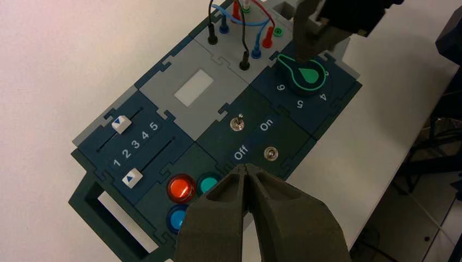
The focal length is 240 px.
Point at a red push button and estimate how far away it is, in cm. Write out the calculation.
Pixel: (181, 187)
Opposite edges: (166, 188), (196, 188)
Apparent size = 196 - 166 = 30 px
Real size: about 3.2 cm
Depth = focal length * real size / apparent size = 240 * 3.2 / 30 = 25.6 cm
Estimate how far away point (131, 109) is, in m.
0.285
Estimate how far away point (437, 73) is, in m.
0.396
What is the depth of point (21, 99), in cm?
37.7
